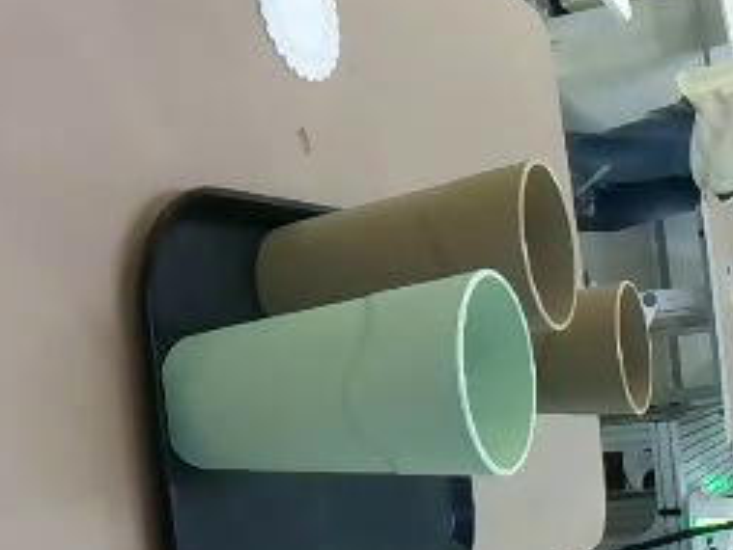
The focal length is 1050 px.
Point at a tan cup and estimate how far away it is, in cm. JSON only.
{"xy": [499, 221], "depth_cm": 48.6}
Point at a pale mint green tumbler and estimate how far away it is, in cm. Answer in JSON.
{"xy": [409, 380], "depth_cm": 40.8}
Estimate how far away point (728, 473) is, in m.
2.856
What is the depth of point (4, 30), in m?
0.411
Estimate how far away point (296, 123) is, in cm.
61.9
